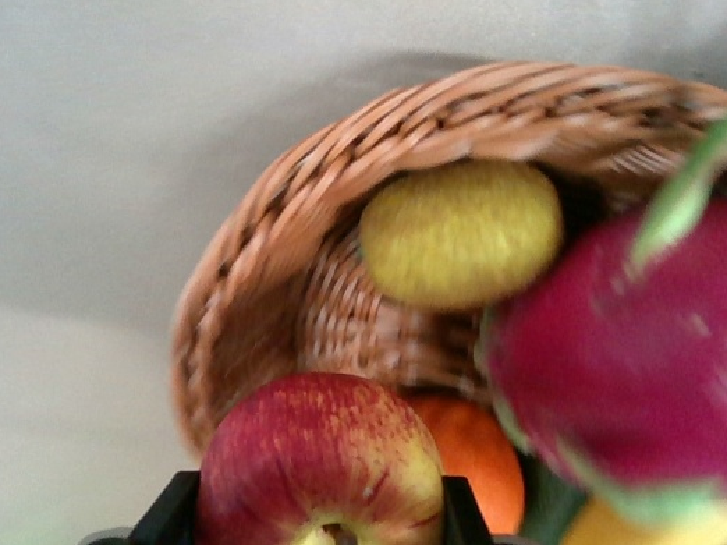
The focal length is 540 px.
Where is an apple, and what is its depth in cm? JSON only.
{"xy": [318, 533], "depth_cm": 13.7}
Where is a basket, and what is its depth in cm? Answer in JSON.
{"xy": [282, 300], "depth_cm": 21.8}
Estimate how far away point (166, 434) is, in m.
0.297
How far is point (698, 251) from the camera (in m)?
0.138
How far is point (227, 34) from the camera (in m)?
0.195
